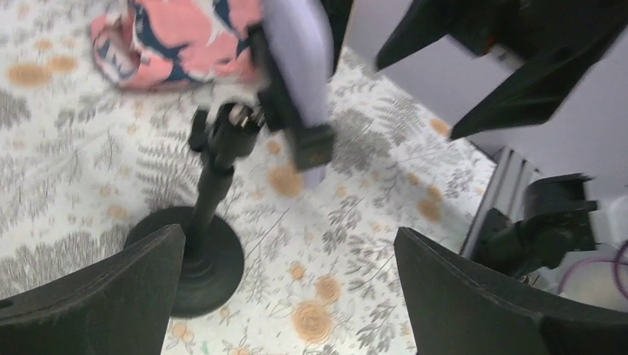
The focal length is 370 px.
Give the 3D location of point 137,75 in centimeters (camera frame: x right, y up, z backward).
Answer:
(-20.3, 11.8, -42.1)

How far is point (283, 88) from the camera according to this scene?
194 mm

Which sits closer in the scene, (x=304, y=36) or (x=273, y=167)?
(x=304, y=36)

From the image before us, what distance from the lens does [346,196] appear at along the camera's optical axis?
49.3 cm

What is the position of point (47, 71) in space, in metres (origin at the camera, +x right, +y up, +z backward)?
(-0.310, 0.123, -0.418)

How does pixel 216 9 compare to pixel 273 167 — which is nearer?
pixel 273 167

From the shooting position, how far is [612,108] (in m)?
0.648

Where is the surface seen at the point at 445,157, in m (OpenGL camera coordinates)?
(0.221, 0.033, -0.644)

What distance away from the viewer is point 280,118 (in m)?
0.204

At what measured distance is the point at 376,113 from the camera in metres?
0.642

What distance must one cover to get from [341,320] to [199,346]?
0.145 meters

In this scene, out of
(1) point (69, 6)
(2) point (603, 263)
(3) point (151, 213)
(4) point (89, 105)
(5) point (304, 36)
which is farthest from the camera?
(2) point (603, 263)

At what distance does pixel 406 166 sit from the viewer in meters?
0.587

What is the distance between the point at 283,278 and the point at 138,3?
0.386m

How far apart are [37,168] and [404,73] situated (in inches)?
25.96

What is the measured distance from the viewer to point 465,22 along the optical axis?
31.3cm

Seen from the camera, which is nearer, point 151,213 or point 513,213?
point 151,213

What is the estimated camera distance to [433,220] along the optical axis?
53.6cm

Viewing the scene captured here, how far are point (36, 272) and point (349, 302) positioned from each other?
29.2 centimetres

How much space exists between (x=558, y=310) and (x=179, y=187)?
378 millimetres

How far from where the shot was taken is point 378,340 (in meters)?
0.384

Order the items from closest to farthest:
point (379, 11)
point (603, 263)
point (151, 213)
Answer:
point (151, 213) → point (603, 263) → point (379, 11)

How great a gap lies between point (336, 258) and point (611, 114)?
0.565 m
